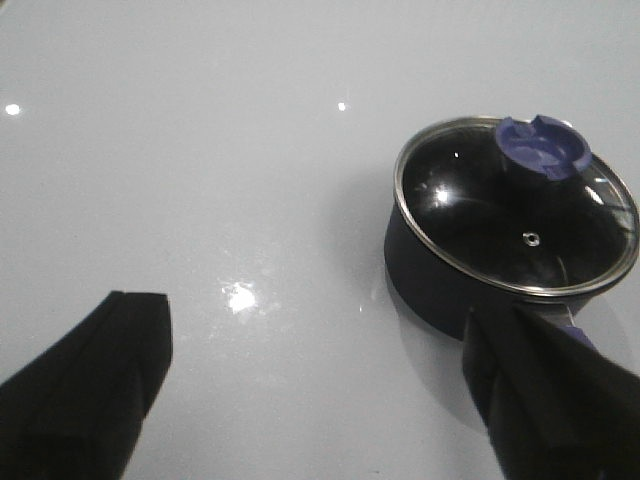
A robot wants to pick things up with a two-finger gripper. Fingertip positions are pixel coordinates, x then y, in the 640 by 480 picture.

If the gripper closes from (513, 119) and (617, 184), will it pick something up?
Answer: No

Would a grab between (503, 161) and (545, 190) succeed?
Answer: No

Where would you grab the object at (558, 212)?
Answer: [[467, 151], [584, 205]]

